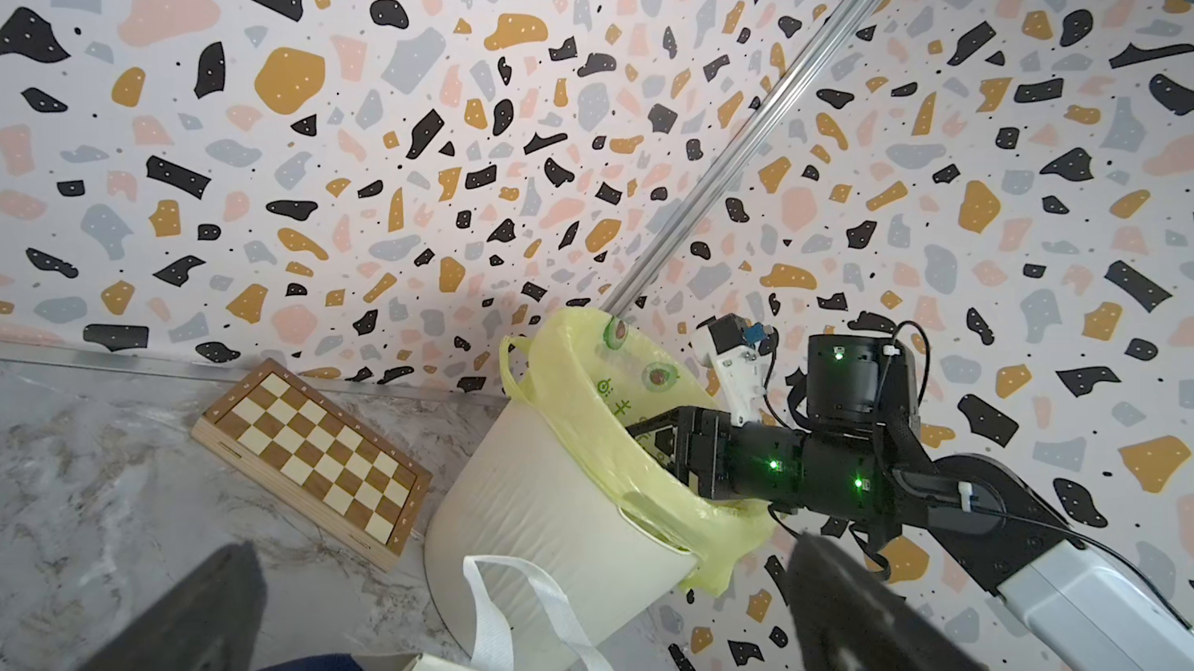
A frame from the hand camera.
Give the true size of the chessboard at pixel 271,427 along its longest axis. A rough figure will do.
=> 23 cm
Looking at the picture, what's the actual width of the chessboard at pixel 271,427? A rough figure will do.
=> 12 cm
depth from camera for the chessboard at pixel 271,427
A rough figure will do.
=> 56 cm
